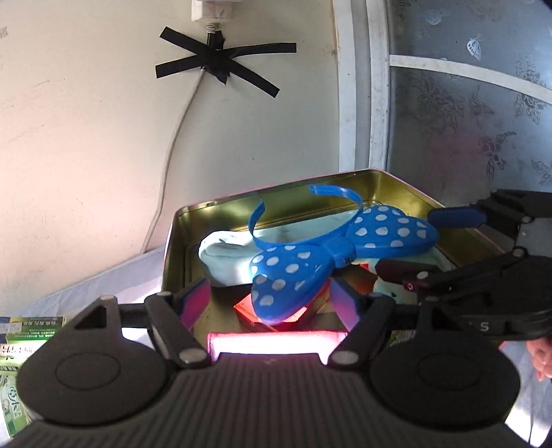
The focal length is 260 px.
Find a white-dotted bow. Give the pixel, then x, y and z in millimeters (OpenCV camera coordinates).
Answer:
(324, 255), at (43, 26, 196)

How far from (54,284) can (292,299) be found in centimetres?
37.4

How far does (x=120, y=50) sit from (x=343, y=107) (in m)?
0.413

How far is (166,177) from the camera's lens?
0.347m

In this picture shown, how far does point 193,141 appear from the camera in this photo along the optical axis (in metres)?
0.347

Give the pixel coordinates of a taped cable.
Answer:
[213,65]

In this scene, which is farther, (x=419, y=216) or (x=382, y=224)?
(x=419, y=216)

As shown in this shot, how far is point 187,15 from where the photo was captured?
25.4 cm

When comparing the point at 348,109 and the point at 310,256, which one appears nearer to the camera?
the point at 310,256

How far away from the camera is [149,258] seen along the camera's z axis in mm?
353

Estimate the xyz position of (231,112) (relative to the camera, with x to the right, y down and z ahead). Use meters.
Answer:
(-0.056, -0.166, 0.362)

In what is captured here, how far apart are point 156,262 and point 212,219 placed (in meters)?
0.106

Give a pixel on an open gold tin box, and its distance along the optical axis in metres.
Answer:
[193,213], 0.331 metres

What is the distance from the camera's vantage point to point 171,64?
10.98 inches

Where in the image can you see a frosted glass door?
[465,113]

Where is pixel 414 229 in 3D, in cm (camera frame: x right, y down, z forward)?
(11.9, 0.6, 18.6)

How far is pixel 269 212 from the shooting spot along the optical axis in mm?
363

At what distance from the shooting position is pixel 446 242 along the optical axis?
0.258 m

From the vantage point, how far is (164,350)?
6.7 cm

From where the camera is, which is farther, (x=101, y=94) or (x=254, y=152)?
(x=254, y=152)

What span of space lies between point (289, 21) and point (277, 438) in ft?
1.599
